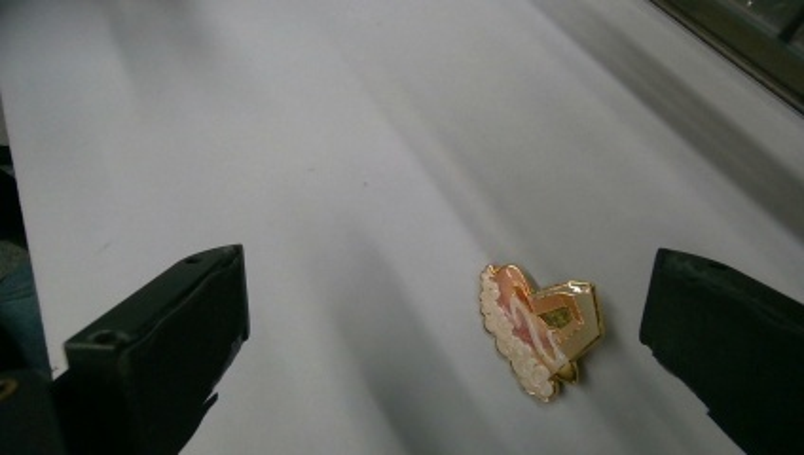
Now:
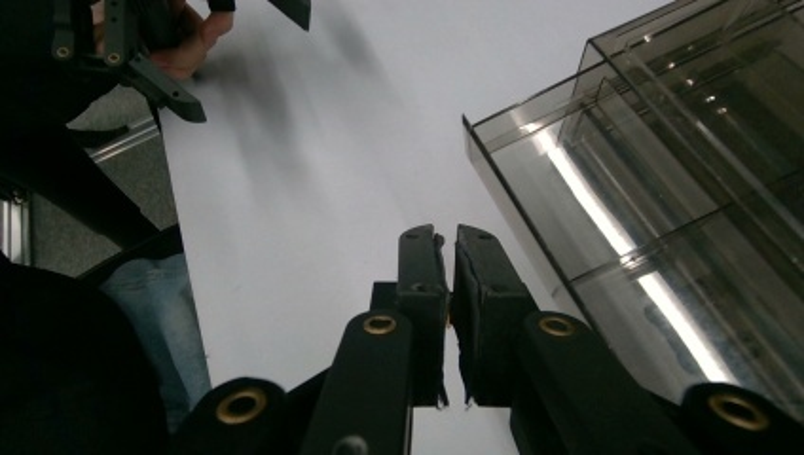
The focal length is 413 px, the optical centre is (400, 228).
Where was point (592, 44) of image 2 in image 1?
out of view
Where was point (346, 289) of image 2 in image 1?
[280, 219]
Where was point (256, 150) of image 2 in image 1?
[130, 42]
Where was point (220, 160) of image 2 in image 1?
[76, 66]
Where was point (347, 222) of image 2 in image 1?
[275, 115]
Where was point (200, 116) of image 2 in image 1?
moved
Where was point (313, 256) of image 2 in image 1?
[223, 177]
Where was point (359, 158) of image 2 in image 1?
[286, 20]
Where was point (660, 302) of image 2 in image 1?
out of view
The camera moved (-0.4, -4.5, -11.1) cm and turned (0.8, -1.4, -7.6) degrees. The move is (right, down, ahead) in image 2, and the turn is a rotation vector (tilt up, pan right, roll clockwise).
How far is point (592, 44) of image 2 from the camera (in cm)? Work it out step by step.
Match in image 1: out of view, so can't triangulate
Depth ≈ 16.8 cm
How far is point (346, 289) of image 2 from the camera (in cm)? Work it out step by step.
Match in image 1: (280, 219)
Lens distortion: small
Corrected for the turn = (280, 219) rotated by (-0.8, 1.4, 7.6) degrees = (293, 210)
Shift in y = 210 - 289 = -79 px
Pixels from centre = 210 - 228 = -18 px
Depth = (focal length × move down - pixels from centre × move ahead) / shift = (413 × (-4.5) - (-18) × (-11.1)) / (-79) = (-1858.5 - 199.8) / (-79) = -2058.3 / (-79) = 26.1 cm
